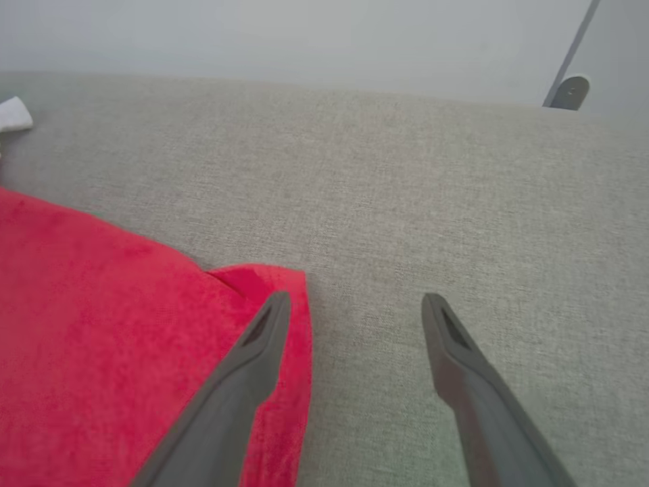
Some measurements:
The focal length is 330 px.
Find the depth of the pale wall at column 256, row 34. Use m.
0.454
If I'm looking through this camera, how far away is pixel column 583, row 130? Use m.
0.242
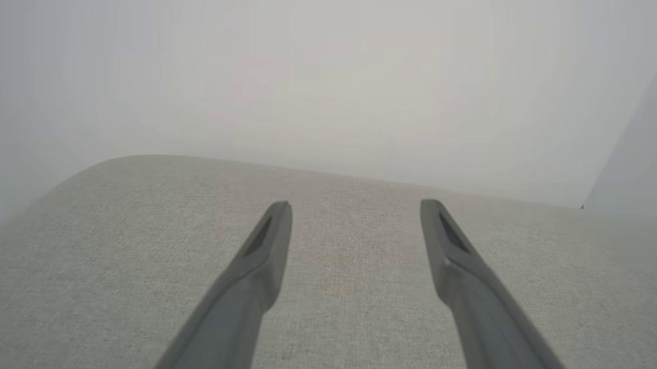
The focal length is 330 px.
Find the depth of pixel column 139, row 260. Use m.
0.297
If I'm looking through this camera, how far away is pixel column 600, row 181? Use m.
0.715
